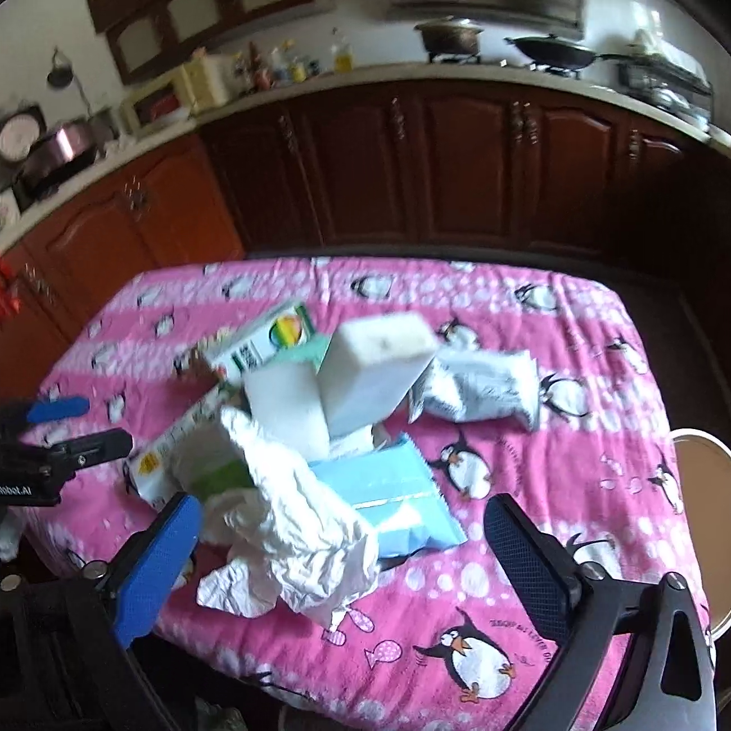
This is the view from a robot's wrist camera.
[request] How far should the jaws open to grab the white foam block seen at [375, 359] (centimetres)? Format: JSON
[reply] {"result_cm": 7.2}
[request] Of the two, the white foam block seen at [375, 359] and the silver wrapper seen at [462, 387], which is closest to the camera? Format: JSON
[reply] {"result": "white foam block"}
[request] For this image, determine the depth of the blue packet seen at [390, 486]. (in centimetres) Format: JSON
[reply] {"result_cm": 19.1}
